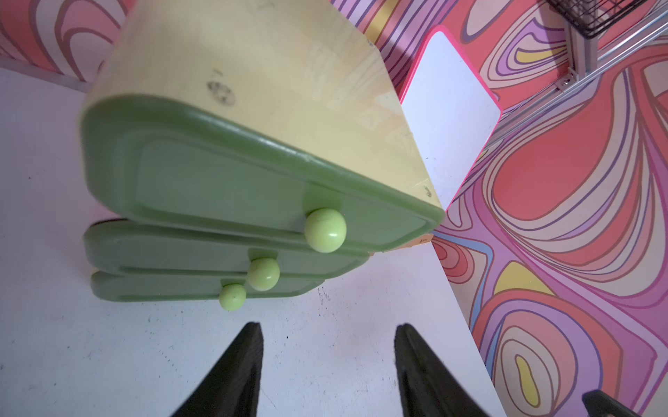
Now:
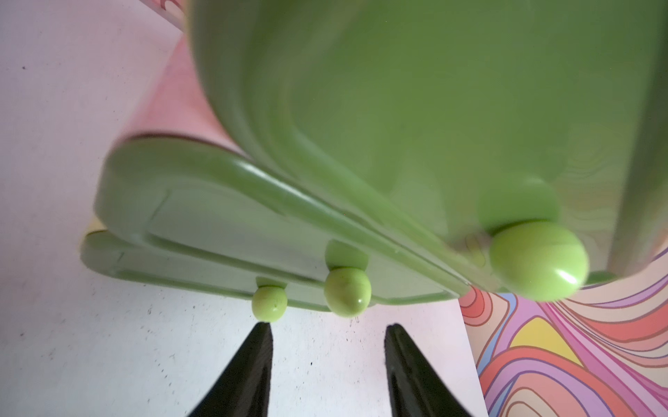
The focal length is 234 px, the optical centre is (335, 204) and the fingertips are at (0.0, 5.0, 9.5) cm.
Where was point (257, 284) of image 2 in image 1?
[222, 284]
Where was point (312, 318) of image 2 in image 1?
[284, 304]
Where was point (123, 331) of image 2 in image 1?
[133, 335]
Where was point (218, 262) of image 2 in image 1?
[186, 274]
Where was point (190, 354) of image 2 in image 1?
[184, 343]
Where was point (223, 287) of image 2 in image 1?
[198, 293]
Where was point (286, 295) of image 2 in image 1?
[246, 288]
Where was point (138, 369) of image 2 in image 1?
[148, 357]
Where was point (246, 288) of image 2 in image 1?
[216, 290]
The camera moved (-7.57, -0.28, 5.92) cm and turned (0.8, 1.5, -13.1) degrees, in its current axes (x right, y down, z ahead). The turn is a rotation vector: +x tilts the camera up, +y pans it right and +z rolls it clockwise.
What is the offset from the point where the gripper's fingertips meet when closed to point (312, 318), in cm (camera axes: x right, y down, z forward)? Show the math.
In image 1: (284, 304)
Lens distortion: small
Without the rotation = (284, 304) rotated by (-0.8, -1.5, 13.1) degrees = (255, 294)
Disparity in x = 255 - 312 = -57 px
Pixels from centre = 255 - 335 = -80 px
Depth = (focal length * move right - pixels from centre * move ahead) / disparity = (234 * (-7.57) - (-80) * 5.92) / (-57) = (-1771.38 - (-473.6)) / (-57) = -1297.78 / (-57) = 22.8 cm
Right of the camera ~ -2.2 cm
Down from the camera ~ 10.5 cm
From the fingertips = (right, down, depth) - fingertips = (-2.2, 10.5, 22.8) - (0.0, 5.0, 9.5) = (-2.2, 5.5, 13.3) cm
Would closing now pinch that exact spot? no
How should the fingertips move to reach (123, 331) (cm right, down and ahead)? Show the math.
In image 1: (133, 335)
Lens distortion: small, but non-square pixels can throw off triangulation
Depth ~ 13.4 cm
Right of the camera ~ -12.2 cm
Down from the camera ~ 6.9 cm
From the fingertips = (right, down, depth) - fingertips = (-12.2, 6.9, 13.4) - (0.0, 5.0, 9.5) = (-12.2, 1.9, 3.9) cm
Would closing now pinch that exact spot? no
